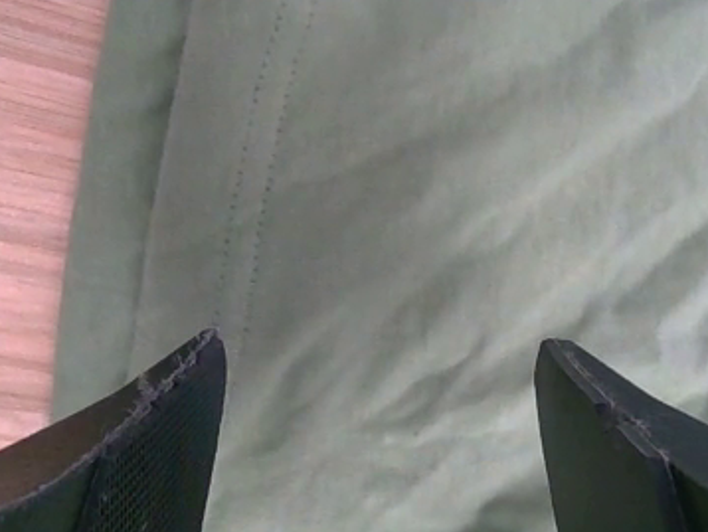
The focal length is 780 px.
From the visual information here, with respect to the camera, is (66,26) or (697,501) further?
(66,26)

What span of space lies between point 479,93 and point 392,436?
81mm

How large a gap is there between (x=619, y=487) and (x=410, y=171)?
8.8cm

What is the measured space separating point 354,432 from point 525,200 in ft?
0.217

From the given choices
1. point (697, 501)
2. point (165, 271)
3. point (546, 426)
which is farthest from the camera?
point (165, 271)

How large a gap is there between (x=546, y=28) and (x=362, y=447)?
0.104m

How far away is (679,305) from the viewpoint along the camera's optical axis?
0.631 feet

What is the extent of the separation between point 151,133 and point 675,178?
0.395ft

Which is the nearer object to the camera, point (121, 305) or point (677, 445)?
point (677, 445)

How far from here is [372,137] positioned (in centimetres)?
16.4

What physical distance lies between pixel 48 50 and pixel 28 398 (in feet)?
0.229

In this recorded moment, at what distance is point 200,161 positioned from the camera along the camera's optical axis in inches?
6.20

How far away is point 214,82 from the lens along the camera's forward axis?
0.154 m

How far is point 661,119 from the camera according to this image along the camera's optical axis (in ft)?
0.581

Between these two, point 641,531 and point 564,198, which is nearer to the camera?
point 641,531

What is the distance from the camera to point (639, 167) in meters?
0.179

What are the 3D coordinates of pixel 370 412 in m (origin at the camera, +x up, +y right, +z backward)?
(-0.034, 0.004, -0.181)

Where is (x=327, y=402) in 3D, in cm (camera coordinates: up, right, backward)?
(-3.1, -0.6, -17.8)

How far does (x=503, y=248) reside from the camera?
0.581 ft

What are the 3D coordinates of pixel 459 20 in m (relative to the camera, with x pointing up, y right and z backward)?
(0.051, 0.022, -0.161)

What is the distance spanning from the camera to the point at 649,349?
194 mm

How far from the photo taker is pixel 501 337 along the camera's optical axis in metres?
0.183

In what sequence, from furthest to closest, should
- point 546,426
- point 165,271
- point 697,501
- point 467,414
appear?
point 467,414, point 165,271, point 546,426, point 697,501
